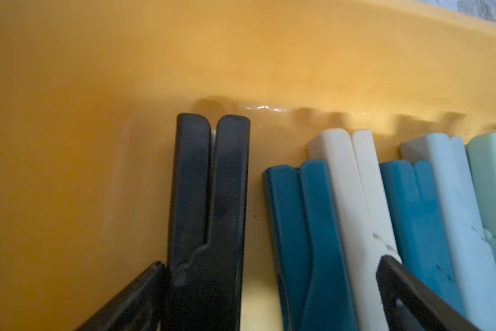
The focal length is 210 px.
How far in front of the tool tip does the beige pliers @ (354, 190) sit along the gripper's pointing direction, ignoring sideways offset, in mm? Around 24 mm forward.
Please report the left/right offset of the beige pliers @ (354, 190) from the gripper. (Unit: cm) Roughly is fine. Around 4 cm to the right.
